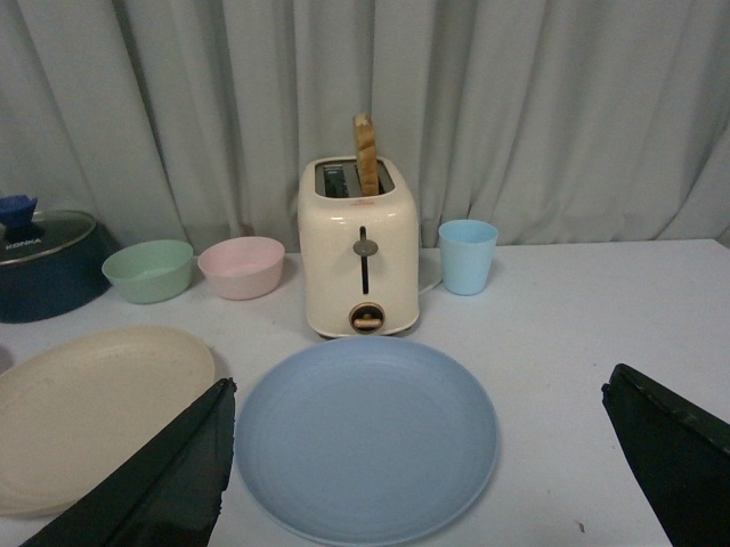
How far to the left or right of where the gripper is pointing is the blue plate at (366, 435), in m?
left 0.008
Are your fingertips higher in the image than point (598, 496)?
yes
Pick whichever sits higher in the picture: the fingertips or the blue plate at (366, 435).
the fingertips
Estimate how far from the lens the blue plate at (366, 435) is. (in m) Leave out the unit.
0.408
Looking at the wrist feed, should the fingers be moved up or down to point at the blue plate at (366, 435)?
down
